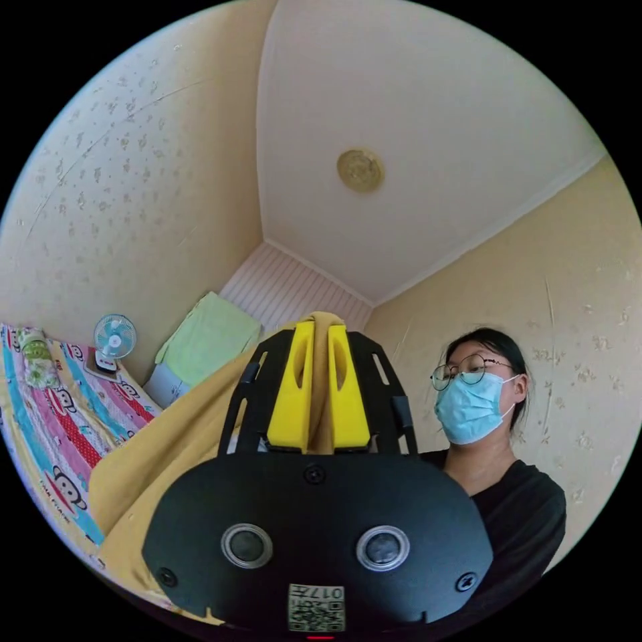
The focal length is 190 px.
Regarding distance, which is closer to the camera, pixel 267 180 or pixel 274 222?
pixel 267 180

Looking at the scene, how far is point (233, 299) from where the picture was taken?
2.80m

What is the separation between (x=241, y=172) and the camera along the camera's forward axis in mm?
1582

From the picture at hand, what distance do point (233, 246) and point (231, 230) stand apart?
0.29 metres

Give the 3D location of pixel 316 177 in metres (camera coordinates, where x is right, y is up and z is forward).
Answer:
(-0.079, 1.509, 1.552)

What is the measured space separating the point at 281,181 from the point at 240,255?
1.41m

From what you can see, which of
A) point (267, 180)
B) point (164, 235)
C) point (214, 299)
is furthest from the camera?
point (214, 299)

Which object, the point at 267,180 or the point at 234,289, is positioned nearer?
the point at 267,180

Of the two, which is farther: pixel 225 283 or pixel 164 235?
pixel 225 283

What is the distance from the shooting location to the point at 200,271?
2.10 meters

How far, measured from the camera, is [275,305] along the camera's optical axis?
2.97 metres

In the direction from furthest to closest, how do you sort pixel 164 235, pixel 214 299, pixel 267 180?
pixel 214 299, pixel 267 180, pixel 164 235

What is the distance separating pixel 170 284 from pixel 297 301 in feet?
6.26

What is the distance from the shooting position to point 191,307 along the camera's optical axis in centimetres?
230.1

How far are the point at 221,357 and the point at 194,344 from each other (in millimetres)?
417

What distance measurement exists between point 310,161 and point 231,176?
895 millimetres

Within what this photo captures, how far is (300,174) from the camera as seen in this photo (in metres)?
1.58

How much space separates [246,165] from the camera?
5.097ft

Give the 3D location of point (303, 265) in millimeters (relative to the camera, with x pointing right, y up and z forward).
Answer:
(-376, 1098, 3246)

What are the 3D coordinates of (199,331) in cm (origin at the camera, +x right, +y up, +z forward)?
(-174.0, -4.9, 230.6)

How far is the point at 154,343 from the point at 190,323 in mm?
592

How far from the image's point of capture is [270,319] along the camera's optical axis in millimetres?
2902

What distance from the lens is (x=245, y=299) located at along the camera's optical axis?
2.86 metres
